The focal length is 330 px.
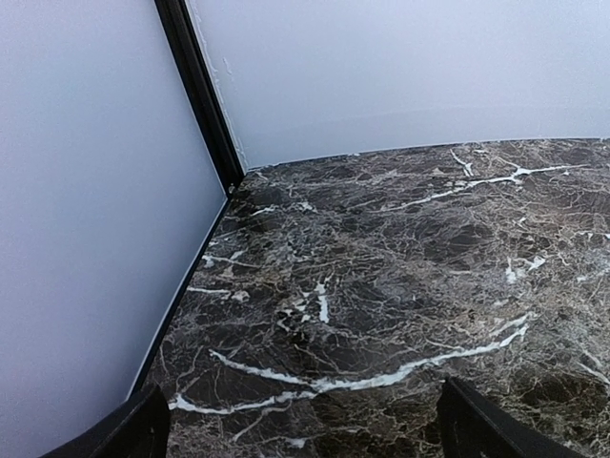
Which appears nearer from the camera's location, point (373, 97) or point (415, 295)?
point (415, 295)

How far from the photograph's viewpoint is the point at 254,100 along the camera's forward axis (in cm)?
43.9

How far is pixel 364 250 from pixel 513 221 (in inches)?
5.68

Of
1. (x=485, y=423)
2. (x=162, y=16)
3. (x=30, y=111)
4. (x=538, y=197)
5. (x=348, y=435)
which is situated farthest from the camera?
(x=162, y=16)

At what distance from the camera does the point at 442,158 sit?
0.37 m

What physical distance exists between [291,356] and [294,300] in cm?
5.2

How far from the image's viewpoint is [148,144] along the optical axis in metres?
0.33

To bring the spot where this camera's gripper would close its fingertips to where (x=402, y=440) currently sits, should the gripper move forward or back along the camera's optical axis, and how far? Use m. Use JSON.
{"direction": "forward", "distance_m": 0.055}

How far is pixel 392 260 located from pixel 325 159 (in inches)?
8.56

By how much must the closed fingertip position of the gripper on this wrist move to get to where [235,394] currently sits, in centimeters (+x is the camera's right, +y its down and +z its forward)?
(-4.3, 5.5, 10.4)

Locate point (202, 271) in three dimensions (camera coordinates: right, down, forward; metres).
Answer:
(-0.093, 0.040, 0.310)

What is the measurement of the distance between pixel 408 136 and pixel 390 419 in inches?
14.75

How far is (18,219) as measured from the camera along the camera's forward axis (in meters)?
0.17

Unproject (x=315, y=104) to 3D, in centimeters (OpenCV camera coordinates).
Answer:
(2.6, -17.3, 42.9)

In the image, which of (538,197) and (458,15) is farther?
(458,15)

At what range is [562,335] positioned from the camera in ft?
0.53

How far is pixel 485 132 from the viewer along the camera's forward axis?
0.40m

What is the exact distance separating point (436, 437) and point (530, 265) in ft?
0.51

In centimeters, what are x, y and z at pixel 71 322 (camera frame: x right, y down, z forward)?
(-17.7, 7.3, 20.8)

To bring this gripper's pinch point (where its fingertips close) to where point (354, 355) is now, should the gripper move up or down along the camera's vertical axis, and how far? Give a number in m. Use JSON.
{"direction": "down", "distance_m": 0.028}

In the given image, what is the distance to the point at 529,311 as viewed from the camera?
0.18 meters

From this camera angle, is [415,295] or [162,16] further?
[162,16]

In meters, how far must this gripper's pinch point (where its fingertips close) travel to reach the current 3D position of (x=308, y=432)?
0.10

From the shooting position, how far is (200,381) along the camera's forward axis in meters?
0.21

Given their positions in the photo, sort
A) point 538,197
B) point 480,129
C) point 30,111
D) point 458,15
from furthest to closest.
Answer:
point 480,129 > point 458,15 > point 538,197 > point 30,111

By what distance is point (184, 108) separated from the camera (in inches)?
16.08

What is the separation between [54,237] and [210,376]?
0.16m
